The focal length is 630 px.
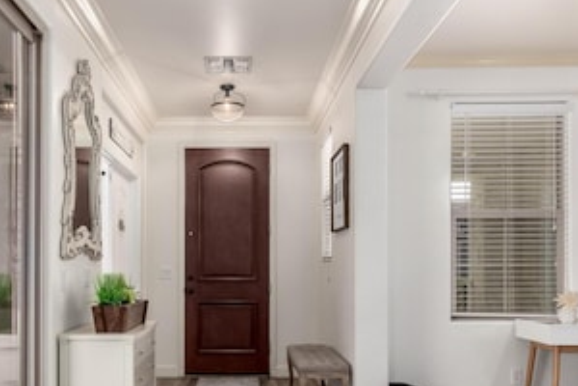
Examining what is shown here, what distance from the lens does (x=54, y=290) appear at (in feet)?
9.73

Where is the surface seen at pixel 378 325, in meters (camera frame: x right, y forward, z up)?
(0.60, 4.20, -0.90)

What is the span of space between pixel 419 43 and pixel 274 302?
3.42 m

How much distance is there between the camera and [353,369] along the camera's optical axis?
4189 millimetres

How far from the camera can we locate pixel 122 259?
5.45 m

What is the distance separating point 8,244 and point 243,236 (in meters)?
3.81

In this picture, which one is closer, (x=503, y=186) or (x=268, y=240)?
(x=503, y=186)

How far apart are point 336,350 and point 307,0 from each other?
2763 mm

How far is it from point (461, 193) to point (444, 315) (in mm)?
902

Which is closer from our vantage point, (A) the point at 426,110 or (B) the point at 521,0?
(B) the point at 521,0

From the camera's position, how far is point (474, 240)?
4.75 meters

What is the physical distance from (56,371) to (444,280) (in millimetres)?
2844

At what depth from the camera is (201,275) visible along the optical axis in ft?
20.5

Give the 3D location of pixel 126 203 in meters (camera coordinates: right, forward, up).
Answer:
(-1.54, 5.79, -0.11)

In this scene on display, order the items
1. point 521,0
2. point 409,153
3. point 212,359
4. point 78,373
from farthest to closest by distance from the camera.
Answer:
point 212,359 > point 409,153 > point 521,0 > point 78,373

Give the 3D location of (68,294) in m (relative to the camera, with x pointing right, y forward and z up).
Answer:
(-1.19, 3.25, -0.55)

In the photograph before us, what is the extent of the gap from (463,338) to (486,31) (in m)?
2.11

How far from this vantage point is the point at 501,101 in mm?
4850

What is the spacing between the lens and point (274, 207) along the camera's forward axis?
638 cm

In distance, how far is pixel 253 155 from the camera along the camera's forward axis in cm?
646

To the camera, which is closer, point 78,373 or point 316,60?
point 78,373

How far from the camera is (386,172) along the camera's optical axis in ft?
14.1

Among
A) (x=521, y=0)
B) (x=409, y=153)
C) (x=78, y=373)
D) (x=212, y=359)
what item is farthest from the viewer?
(x=212, y=359)
